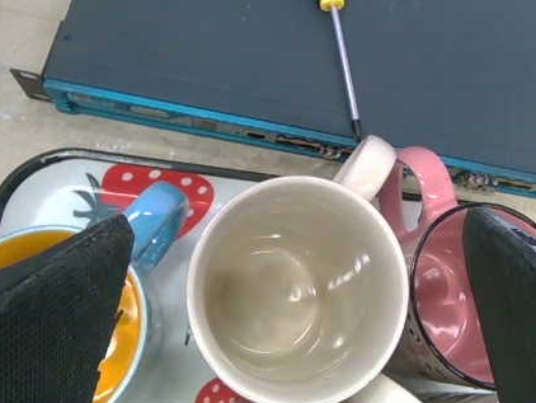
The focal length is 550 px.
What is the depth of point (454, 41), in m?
0.403
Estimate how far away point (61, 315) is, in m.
0.105
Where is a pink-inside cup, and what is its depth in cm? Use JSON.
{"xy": [436, 301], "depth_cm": 26.8}
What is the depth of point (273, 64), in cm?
36.4
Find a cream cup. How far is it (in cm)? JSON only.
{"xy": [285, 290], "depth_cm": 33.7}
